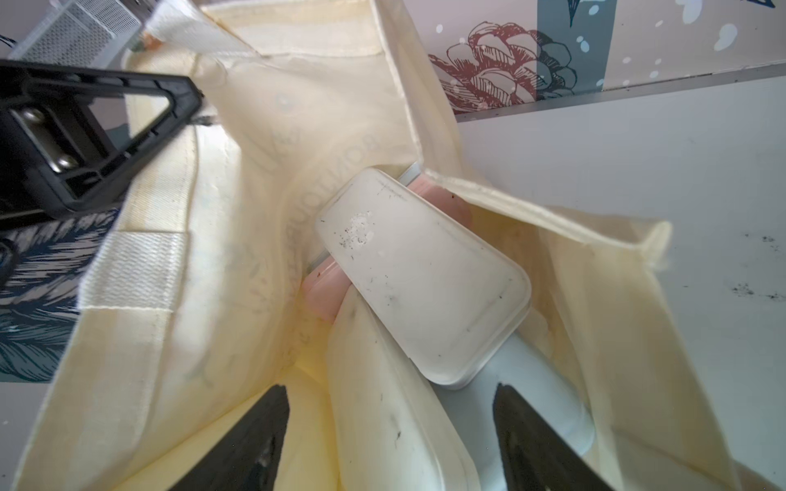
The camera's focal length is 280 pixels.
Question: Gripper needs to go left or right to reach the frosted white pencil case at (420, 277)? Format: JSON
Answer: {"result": "right"}

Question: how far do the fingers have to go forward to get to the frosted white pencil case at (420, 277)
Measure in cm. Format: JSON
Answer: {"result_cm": 10.7}

